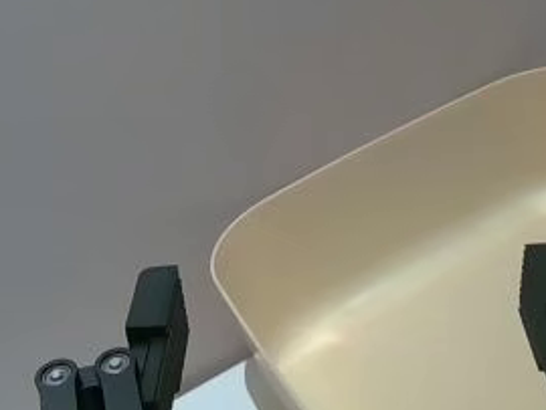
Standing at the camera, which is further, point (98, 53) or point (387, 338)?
point (387, 338)

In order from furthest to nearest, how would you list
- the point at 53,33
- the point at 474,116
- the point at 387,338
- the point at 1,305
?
the point at 474,116, the point at 387,338, the point at 1,305, the point at 53,33

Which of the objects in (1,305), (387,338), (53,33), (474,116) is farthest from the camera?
(474,116)

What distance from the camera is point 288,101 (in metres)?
0.398

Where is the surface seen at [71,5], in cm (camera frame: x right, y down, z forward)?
(-8.6, -8.6, 34.0)

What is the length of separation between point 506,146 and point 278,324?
16.3cm

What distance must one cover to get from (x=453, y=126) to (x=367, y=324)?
0.383ft

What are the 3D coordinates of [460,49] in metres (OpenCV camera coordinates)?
(0.103, -0.086, 0.429)

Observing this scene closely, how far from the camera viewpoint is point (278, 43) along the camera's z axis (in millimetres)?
385

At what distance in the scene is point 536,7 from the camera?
0.440 m

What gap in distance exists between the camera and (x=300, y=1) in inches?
15.01

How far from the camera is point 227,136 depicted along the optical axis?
1.286 feet

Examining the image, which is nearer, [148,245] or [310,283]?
[148,245]

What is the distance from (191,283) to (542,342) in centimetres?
26.6

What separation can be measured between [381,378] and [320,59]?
6.22 inches

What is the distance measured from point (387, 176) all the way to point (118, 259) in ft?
0.477

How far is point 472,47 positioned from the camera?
432mm

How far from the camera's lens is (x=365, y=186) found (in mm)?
424

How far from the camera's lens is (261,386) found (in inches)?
16.41

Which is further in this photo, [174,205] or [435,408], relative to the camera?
[174,205]

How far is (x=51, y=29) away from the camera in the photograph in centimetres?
34.0

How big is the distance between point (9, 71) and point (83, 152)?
0.162ft

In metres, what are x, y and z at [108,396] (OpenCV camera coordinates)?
(-0.031, 0.036, 0.155)
